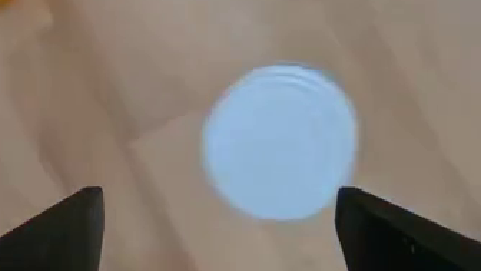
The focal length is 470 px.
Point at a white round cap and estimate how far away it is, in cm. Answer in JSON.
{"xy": [279, 141], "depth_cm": 13.3}
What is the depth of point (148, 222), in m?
0.25
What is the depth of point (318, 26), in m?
0.21
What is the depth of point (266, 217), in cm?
13.6
